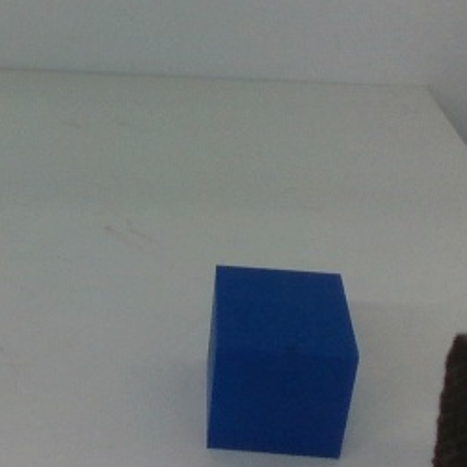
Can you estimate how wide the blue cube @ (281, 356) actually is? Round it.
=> 2 in.
